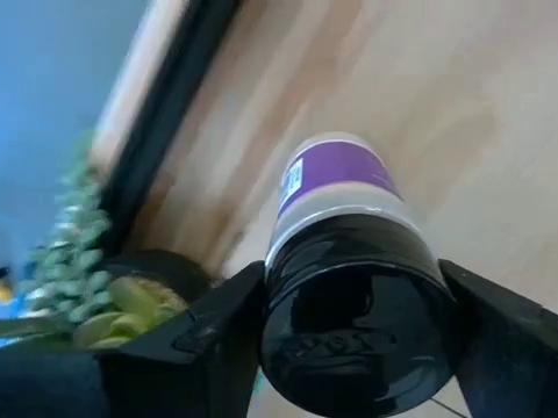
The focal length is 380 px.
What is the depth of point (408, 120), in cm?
17.1
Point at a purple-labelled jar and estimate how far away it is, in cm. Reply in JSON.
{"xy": [343, 261], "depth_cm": 7.1}
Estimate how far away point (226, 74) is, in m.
0.213
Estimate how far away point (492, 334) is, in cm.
7.3
